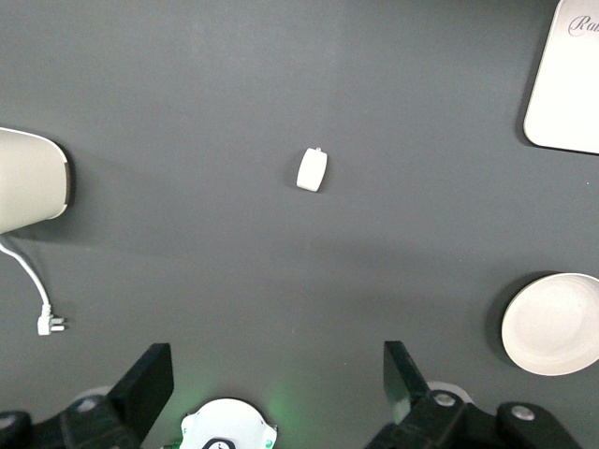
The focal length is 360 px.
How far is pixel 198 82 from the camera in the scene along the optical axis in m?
0.552

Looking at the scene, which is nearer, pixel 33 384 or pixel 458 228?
pixel 458 228

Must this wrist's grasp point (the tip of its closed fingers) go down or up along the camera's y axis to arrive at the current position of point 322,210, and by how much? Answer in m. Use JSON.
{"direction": "up", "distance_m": 0.093}

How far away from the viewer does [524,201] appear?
583mm

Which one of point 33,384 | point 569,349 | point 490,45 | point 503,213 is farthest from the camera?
point 33,384

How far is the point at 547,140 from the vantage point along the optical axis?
0.554 m

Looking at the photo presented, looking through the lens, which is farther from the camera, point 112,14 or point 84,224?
point 84,224

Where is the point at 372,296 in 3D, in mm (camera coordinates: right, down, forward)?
(123, 118, 635)

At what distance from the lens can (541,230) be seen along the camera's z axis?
595 mm

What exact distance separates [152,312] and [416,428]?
0.653 metres

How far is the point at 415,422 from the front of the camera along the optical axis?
3.71 inches

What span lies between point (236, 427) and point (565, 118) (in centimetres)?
75.1

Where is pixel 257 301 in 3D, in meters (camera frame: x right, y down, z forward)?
(-0.079, 0.130, 0.645)

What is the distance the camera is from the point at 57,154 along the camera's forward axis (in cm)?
56.2

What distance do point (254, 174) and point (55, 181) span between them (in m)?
0.304

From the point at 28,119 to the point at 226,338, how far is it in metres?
0.489

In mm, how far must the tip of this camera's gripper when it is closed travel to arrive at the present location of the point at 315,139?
454

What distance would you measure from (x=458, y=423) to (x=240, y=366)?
0.641 meters

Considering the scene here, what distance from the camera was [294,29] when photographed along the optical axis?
20.79 inches

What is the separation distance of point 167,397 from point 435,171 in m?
0.531

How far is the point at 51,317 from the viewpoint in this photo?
662 millimetres

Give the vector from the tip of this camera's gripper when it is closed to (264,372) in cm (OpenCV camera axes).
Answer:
(-6.2, 21.1, 52.0)

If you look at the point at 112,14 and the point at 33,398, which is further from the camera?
the point at 33,398

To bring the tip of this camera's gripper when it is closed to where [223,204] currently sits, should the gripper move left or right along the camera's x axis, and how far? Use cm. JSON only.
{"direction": "left", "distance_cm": 12.1}

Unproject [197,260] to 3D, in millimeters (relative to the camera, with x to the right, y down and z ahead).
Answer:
(-181, 55, 629)

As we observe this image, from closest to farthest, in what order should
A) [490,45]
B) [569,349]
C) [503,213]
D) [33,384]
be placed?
[490,45] < [503,213] < [569,349] < [33,384]

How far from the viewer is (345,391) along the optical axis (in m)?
0.689
